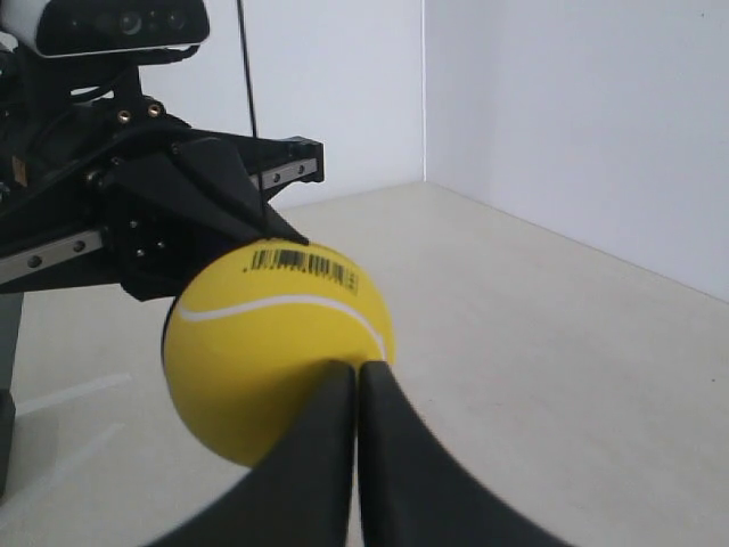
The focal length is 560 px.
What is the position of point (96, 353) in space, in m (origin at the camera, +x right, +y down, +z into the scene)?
(-0.269, 0.104, 0.570)

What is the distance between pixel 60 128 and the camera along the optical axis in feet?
0.704

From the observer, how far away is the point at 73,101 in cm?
21.5

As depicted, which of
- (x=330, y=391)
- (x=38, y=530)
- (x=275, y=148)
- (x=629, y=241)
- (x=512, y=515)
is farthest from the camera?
(x=629, y=241)

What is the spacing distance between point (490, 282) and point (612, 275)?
0.144m

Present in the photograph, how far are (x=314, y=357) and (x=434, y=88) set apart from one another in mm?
885

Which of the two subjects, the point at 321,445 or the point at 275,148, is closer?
the point at 321,445

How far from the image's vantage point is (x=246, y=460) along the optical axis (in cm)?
11.8

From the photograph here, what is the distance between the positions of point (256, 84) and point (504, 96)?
0.362 meters

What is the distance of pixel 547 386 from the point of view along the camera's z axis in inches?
18.83

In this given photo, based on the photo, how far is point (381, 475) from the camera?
0.247 ft

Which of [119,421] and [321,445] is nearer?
[321,445]

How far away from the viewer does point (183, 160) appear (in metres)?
0.196

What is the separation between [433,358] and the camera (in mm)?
525

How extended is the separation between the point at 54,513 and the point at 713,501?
1.416 feet

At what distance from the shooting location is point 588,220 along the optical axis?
0.727 meters

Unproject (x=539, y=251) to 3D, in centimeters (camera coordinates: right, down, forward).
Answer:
(23.4, 0.0, 74.6)

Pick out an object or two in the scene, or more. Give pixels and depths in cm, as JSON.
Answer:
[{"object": "ball", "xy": [262, 353], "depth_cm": 11.3}]
